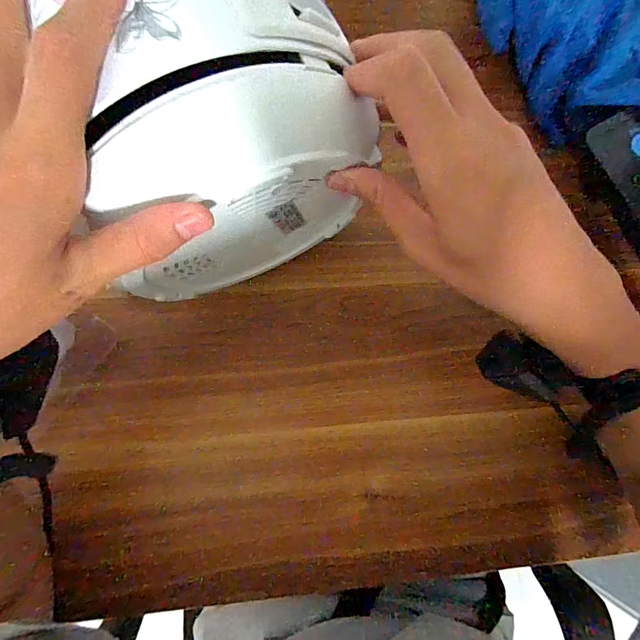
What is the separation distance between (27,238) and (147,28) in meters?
0.096

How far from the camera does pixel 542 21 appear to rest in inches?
13.76

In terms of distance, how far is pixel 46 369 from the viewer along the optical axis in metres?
0.208

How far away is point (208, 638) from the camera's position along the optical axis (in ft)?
1.458

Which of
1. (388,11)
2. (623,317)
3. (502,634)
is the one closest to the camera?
(623,317)

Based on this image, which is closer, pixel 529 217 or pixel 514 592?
pixel 529 217

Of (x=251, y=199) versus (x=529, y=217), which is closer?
(x=529, y=217)

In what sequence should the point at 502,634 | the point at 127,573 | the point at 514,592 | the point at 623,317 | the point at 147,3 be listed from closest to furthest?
the point at 147,3
the point at 623,317
the point at 127,573
the point at 502,634
the point at 514,592

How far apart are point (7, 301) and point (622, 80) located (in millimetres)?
501

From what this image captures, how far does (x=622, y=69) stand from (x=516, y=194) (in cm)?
33.1

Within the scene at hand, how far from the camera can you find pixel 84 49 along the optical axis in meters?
0.137

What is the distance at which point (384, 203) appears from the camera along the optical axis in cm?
19.8

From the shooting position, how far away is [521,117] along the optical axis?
36.9cm

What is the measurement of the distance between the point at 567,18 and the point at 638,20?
0.075 meters

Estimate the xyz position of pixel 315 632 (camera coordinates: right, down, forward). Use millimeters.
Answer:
(-2, 284, 354)

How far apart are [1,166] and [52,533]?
284 mm

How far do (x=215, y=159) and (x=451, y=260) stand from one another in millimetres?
119

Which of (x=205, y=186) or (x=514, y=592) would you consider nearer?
(x=205, y=186)

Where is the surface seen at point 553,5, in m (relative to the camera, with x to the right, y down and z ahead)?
(0.234, -0.314, 0.347)

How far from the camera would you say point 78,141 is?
146 mm

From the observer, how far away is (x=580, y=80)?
34.3cm

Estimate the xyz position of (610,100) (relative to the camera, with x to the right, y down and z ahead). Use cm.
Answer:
(27.6, -20.9, 33.2)

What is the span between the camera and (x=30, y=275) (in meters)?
0.144
